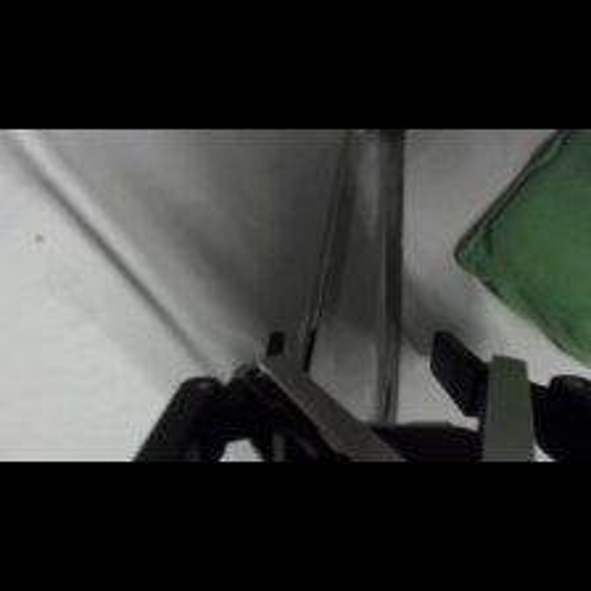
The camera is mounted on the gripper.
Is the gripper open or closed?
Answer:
Open
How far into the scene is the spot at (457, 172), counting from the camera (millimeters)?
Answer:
roughly 146 mm
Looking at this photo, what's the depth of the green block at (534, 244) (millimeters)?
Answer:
roughly 137 mm
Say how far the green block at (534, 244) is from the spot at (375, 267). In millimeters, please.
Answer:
roughly 67 mm
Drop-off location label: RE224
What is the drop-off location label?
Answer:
RE224
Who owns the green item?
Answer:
I can't tell who owns it from the photo.
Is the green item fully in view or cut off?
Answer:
Cut off at the edge
